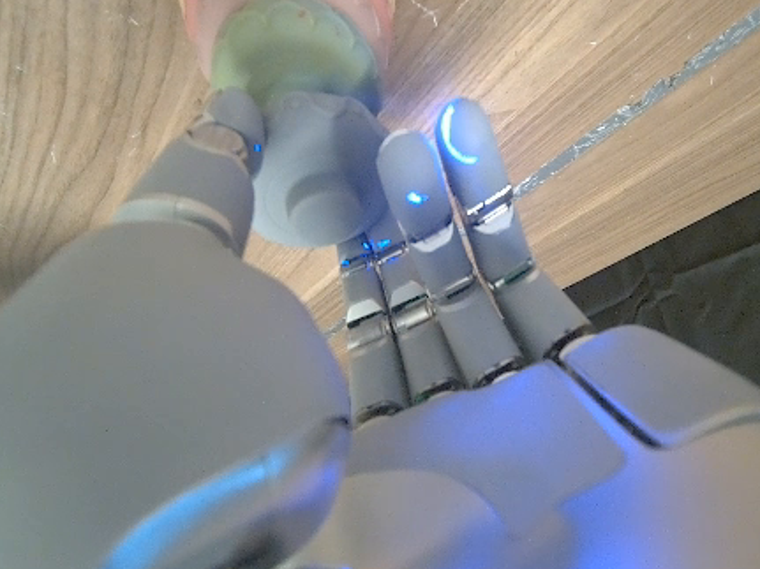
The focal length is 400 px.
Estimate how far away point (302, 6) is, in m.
0.133
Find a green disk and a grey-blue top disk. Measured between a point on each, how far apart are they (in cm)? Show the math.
Green disk: at (293, 55), depth ≈ 13.3 cm
Grey-blue top disk: at (305, 178), depth ≈ 12.3 cm
Gap in the image plane ≈ 4.2 cm
Depth gap = 13.3 − 12.3 = 1.0 cm
Total distance = √(gap in the image plane² + depth gap²) = √(4.2² + 1.0²) = 4.3 cm
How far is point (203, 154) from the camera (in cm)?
8.7
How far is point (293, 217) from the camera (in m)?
0.125
